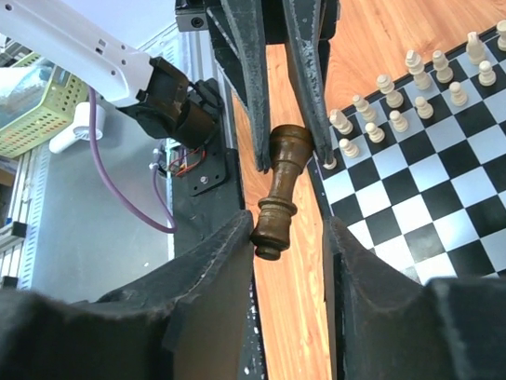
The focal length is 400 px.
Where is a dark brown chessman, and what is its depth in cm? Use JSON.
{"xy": [288, 147], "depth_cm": 14.4}
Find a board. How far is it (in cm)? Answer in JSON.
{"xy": [480, 194], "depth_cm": 37.1}
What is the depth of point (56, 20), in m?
0.400
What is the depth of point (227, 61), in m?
0.182
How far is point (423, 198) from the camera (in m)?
0.396
